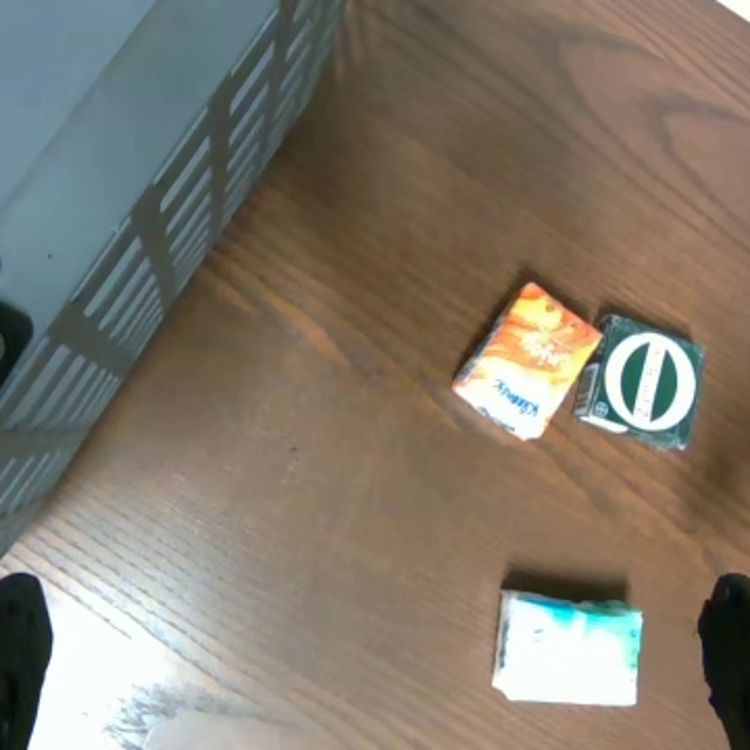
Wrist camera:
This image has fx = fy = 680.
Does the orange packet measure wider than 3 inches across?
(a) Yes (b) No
(b) No
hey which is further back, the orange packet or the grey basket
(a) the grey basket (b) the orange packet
(b) the orange packet
